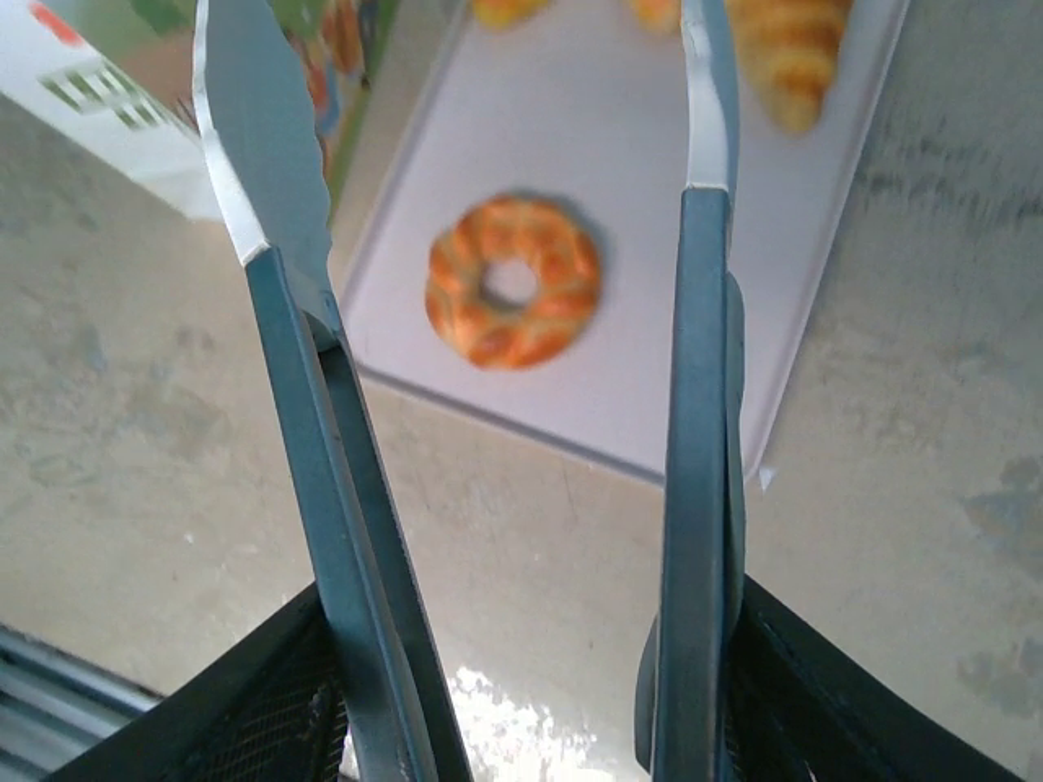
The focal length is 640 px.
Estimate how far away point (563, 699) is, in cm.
35.2
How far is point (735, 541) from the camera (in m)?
0.082
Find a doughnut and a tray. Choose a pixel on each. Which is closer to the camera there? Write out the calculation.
Doughnut: at (494, 334), depth ≈ 36.5 cm
Tray: at (563, 106), depth ≈ 41.1 cm
Comparison: 36.5 < 41.1
Closer to the camera: doughnut
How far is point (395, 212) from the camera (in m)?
0.414
